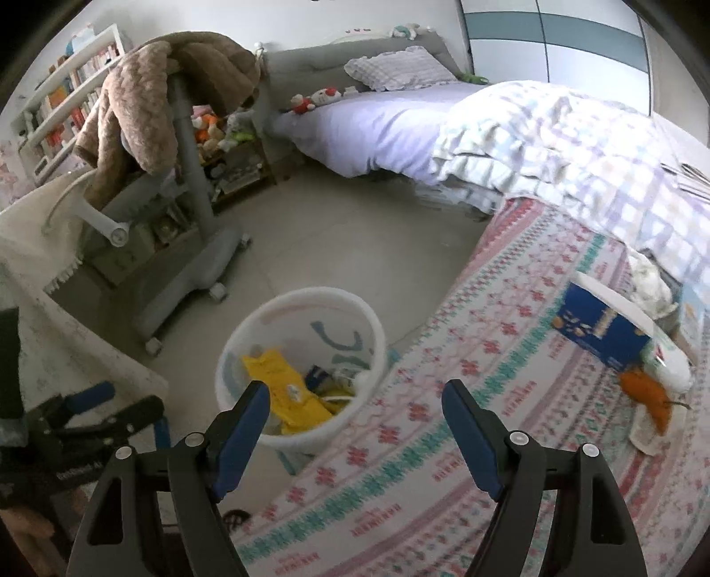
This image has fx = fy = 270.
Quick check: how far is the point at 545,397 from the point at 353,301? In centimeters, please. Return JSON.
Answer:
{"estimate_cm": 20.8}
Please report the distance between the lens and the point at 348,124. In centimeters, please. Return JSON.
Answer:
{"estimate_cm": 77.1}
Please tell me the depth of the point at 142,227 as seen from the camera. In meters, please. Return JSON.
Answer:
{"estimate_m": 1.145}
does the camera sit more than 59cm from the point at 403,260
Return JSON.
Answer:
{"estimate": true}
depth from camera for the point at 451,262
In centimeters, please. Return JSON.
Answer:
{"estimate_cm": 72.9}
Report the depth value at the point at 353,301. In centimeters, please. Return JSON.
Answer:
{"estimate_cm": 28.7}
